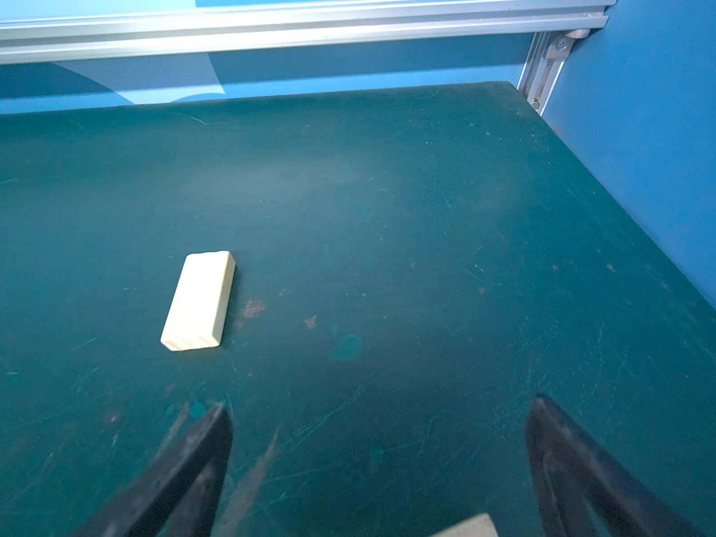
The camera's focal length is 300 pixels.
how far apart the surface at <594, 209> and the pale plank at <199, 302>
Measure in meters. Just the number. 0.305
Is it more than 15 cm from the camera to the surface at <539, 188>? Yes.
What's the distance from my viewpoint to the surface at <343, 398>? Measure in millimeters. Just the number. 168
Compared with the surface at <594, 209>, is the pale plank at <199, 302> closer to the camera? Yes.
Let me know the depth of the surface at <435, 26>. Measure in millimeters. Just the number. 308
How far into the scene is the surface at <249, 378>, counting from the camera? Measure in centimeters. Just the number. 17.6
